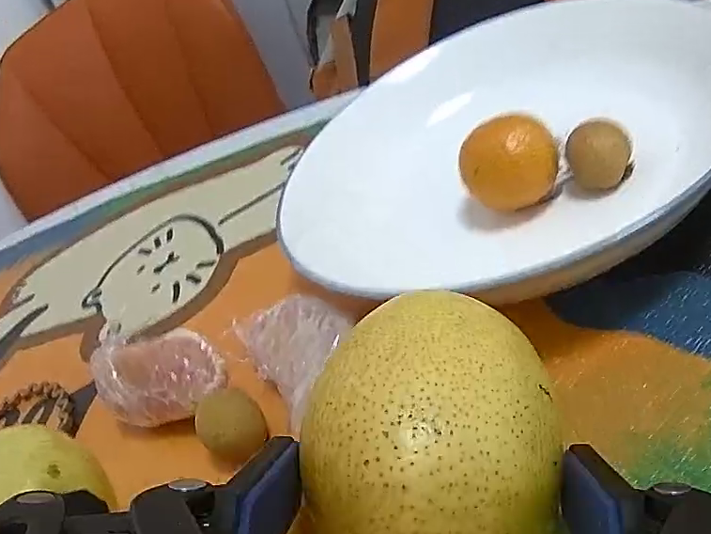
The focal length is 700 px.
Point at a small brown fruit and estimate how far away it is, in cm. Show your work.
Position in the image: (598, 154)
Edges: (598, 119), (598, 194)
Apparent size = 194 - 119 = 75 px
Real size ~ 2.8 cm
Distance = focal length * real size / apparent size = 700 * 2.8 / 75 = 26.1 cm
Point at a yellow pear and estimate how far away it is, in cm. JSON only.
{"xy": [429, 464], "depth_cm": 11.8}
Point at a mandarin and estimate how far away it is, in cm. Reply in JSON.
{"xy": [509, 161], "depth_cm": 25.7}
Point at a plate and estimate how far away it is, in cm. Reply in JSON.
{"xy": [378, 192], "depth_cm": 31.4}
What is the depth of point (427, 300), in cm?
14.3
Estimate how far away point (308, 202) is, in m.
0.296
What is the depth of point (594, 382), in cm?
21.0
